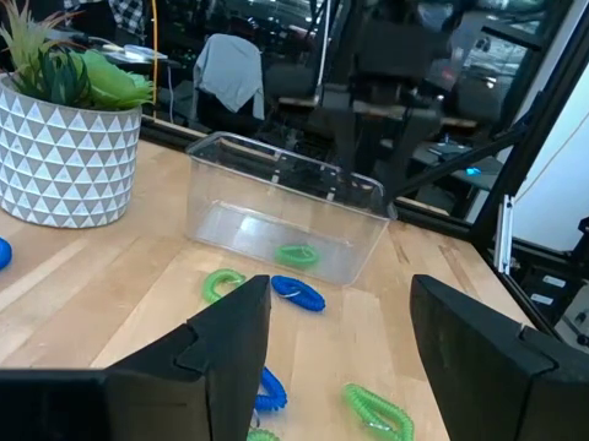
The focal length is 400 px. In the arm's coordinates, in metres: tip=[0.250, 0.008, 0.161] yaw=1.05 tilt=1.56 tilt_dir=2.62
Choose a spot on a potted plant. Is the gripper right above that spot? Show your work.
Potted plant: pixel (65, 116)
Going straight down, the gripper lands: below the image
Offset right in the image ≈ -0.224 m
Offset up in the image ≈ 0.269 m
Image right, in the arm's axes = (cos(yaw), sin(yaw)) = (cos(1.05), sin(1.05)) = (0.498, 0.867)
Image up, in the arm's axes = (-sin(yaw), cos(yaw)) = (-0.867, 0.498)
Move = offset right × image right + offset up × image up = -0.224 × (0.498, 0.867) + 0.269 × (-0.867, 0.498) = (-0.345, -0.060) m
Goal = tip + move = (0.250, 0.008) + (-0.345, -0.060) = (-0.095, -0.052) m
Distance to move = √((-0.345)² + (-0.060)²) = 0.350 m
Lined up (within 0.02 m)? 0.350 ≥ 0.02, so no
